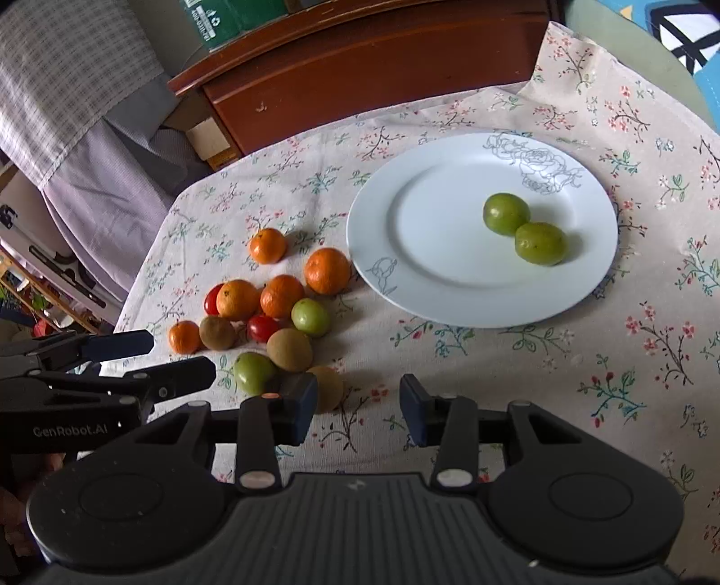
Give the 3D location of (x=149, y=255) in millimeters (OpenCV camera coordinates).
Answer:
(-276, -63, 386)

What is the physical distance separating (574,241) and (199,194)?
17.99 inches

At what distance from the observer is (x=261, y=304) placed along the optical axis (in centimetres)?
23.5

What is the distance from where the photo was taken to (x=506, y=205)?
0.196 meters

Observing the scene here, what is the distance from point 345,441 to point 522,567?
152 millimetres

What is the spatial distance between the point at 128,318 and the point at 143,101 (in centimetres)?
44.2

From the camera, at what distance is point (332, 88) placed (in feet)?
1.113

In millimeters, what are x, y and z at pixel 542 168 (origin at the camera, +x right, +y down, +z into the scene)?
(155, -111, 231)

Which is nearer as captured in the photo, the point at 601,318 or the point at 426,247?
the point at 601,318

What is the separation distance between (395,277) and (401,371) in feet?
0.200

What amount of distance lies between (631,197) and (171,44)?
942 mm

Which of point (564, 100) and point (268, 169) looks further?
point (268, 169)

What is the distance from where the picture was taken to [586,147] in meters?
0.233

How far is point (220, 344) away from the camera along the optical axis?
235mm

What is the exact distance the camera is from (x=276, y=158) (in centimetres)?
39.7

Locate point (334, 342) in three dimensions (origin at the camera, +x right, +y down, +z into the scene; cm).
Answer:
(-1.4, 2.6, 21.7)

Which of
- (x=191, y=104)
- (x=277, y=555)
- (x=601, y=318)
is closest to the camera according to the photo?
(x=277, y=555)

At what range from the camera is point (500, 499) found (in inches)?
1.91

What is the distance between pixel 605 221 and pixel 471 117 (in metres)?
0.206

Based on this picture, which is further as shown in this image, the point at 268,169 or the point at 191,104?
the point at 191,104

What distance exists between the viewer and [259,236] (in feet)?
0.893

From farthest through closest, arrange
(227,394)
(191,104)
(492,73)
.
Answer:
(191,104) → (492,73) → (227,394)

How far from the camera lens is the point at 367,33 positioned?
0.906 feet
